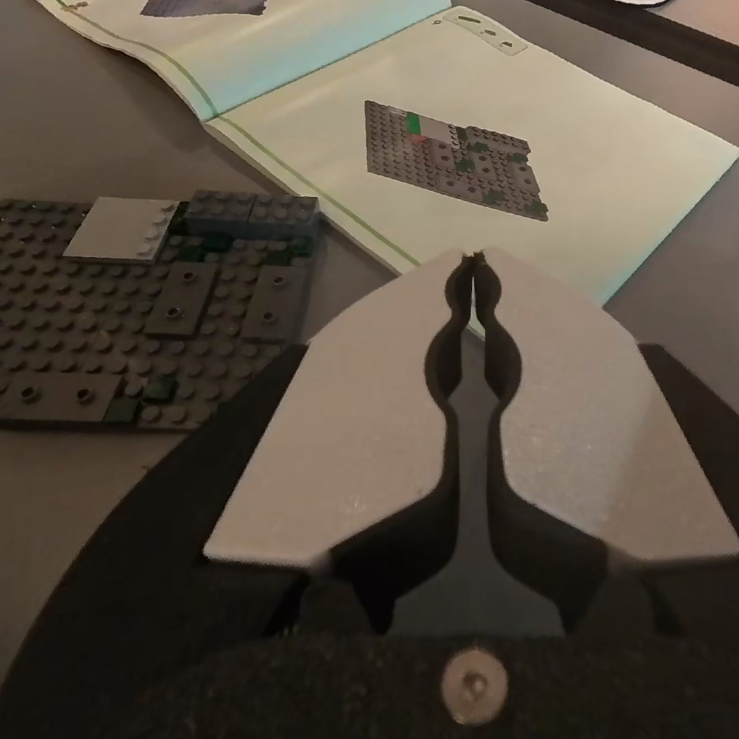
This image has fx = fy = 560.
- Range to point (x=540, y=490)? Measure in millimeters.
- Roughly 71 millimeters
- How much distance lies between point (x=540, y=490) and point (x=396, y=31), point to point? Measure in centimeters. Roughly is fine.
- Roughly 32 centimeters
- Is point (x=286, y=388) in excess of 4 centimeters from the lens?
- Yes
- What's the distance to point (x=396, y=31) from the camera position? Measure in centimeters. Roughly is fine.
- Roughly 31 centimeters
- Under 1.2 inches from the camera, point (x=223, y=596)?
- No
